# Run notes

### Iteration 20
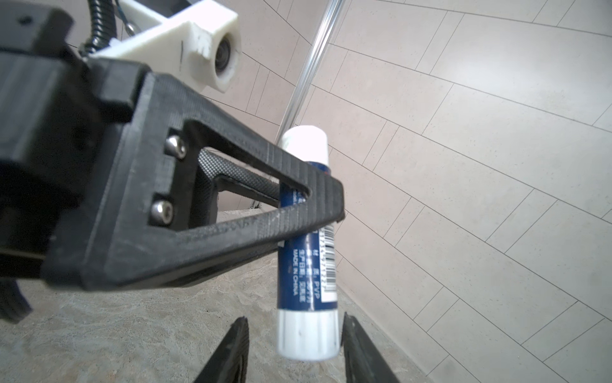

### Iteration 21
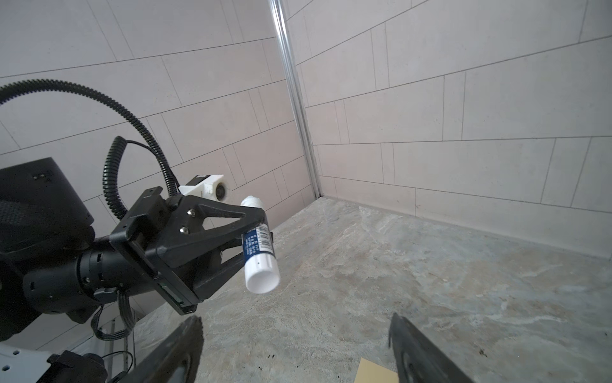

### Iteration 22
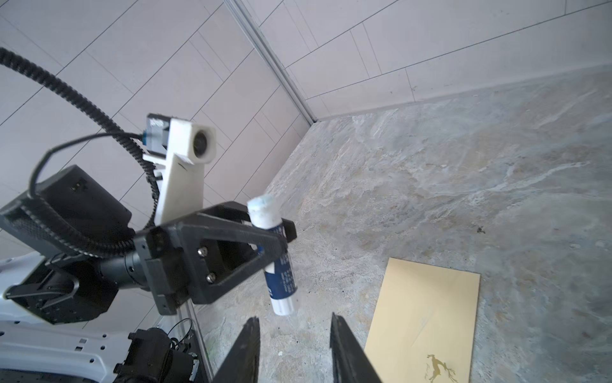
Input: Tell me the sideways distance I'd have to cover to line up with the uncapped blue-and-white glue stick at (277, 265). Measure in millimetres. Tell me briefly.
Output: From here, 12mm to the left.
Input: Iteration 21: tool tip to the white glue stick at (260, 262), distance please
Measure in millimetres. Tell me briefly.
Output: It's 66mm.
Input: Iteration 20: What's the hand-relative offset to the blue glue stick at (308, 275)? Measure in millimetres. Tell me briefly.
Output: Looks like 6mm to the right, 28mm up and 1mm forward.
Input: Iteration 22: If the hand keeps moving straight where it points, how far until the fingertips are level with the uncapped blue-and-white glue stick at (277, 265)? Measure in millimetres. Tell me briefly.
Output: 72mm in the pointing direction.
